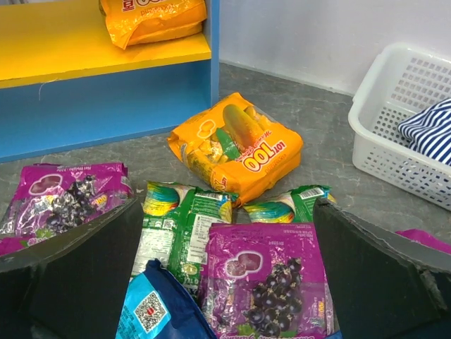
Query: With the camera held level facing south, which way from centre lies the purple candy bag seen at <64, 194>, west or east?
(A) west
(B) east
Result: (B)
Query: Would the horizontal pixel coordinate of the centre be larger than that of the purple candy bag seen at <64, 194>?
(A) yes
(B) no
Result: (A)
